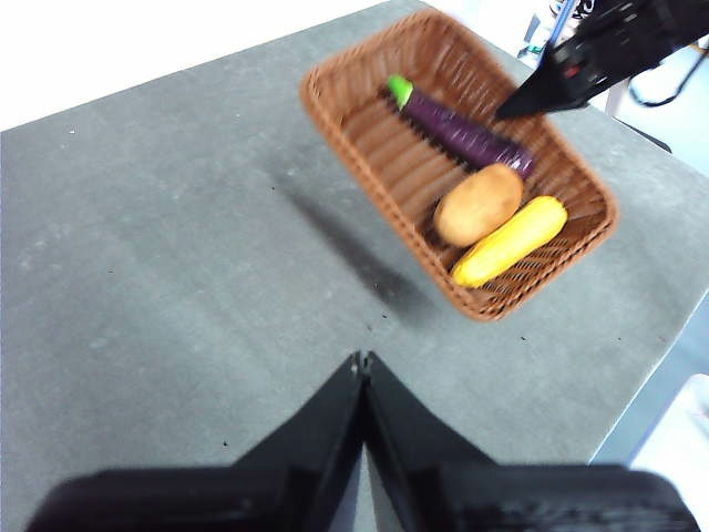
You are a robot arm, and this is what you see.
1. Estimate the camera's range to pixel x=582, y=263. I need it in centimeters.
68.5
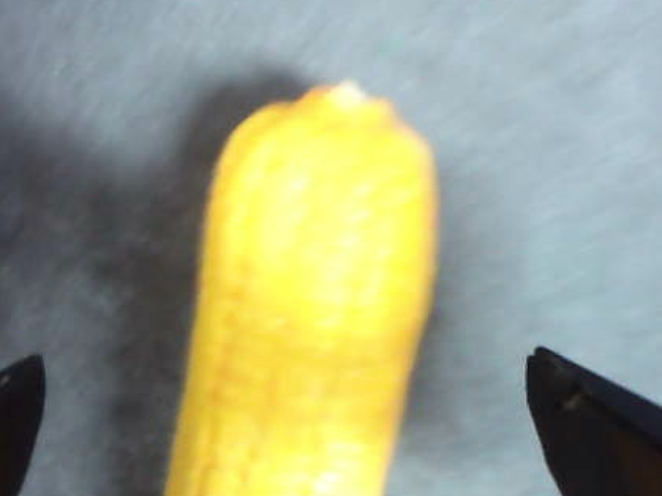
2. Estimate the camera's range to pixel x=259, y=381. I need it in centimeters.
11.6
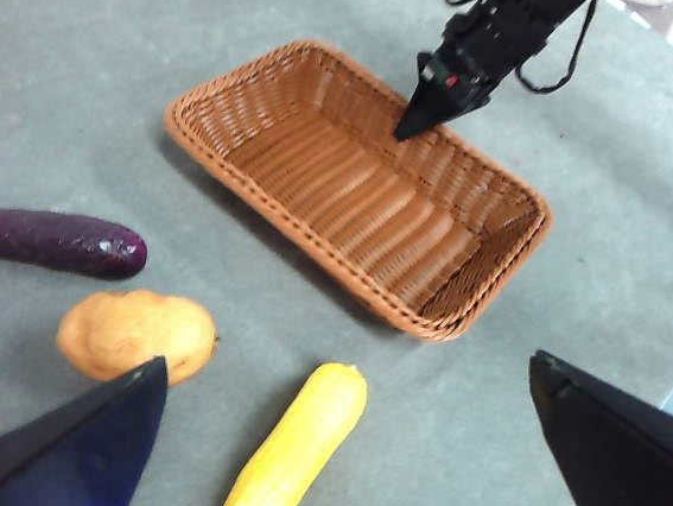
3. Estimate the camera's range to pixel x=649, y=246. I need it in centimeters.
55.1
